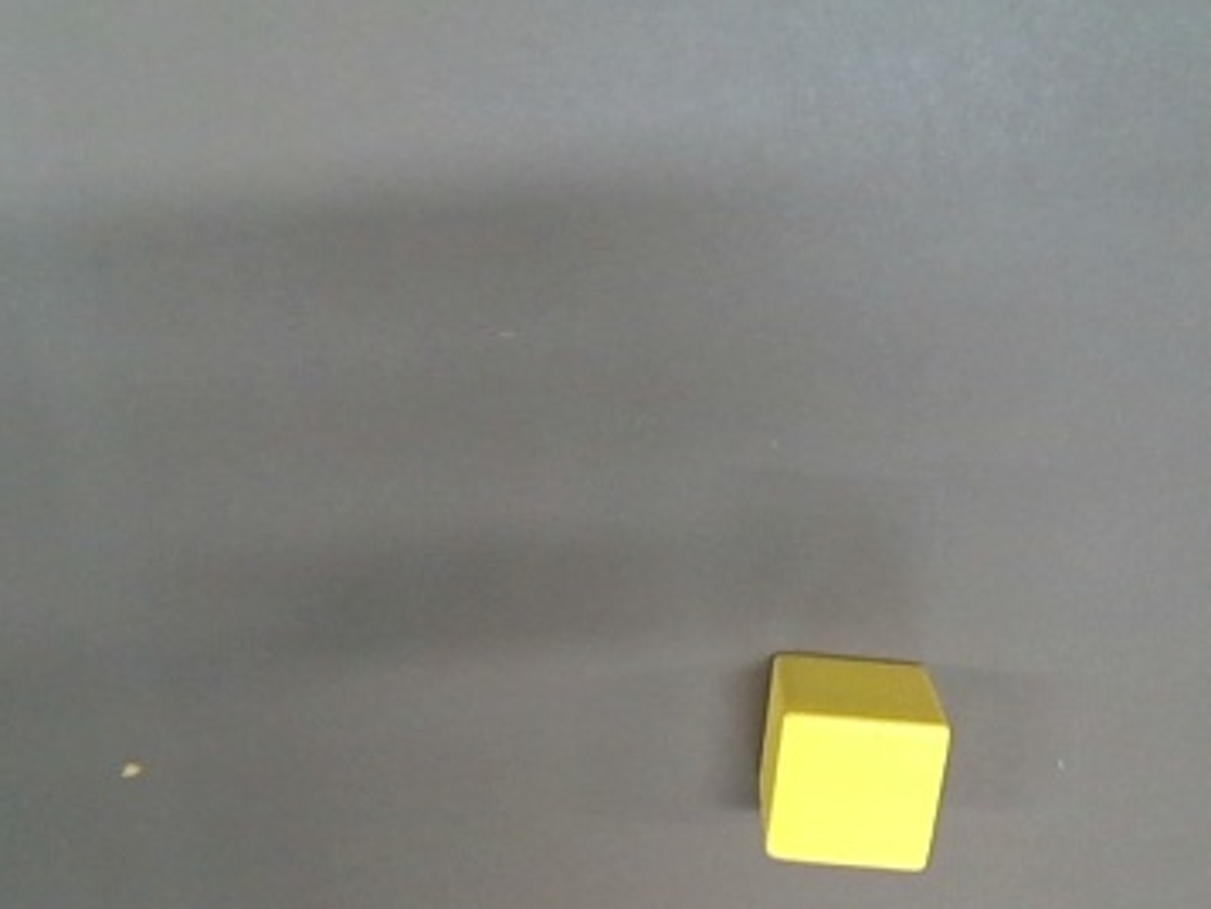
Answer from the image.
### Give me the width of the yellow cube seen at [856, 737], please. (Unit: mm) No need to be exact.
52 mm

